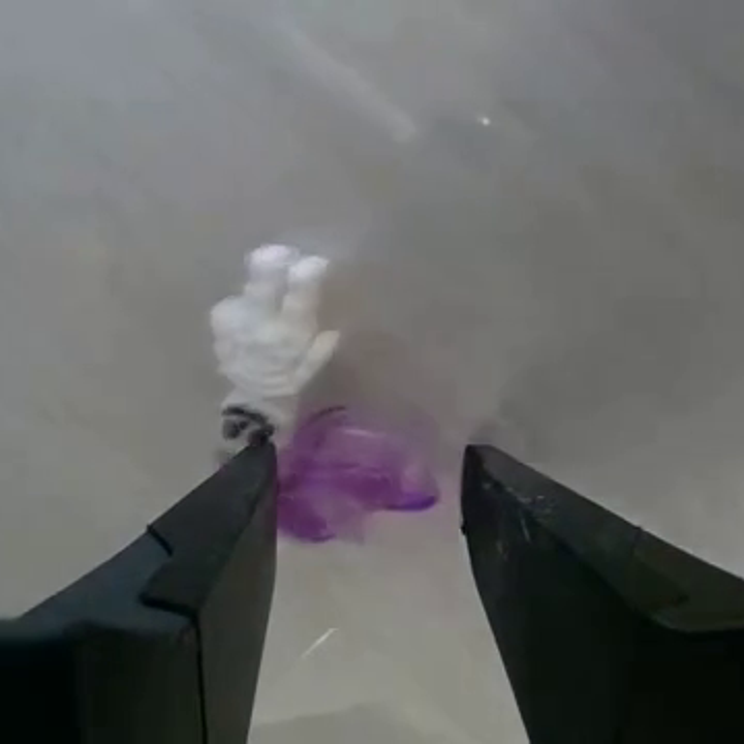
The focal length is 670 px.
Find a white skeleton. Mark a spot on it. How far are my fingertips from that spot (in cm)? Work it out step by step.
Where the fingertips would meet: pixel (387, 485), depth: about 10.9 cm
White skeleton: pixel (273, 348), depth: about 10.3 cm
Ahead = object depth - fingertip depth = 10.3 - 10.9 = -0.6 cm
Right of the fingertips: about -1.8 cm
Down from the fingertips: about -2.2 cm
Total distance = sqrt(ahead^2 + right^2 + down^2) = sqrt((-0.6)^2 + (-1.8)^2 + (-2.2)^2) = 2.9 cm
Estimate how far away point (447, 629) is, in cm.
12.1
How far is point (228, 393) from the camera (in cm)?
12.0
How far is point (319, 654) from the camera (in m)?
0.135
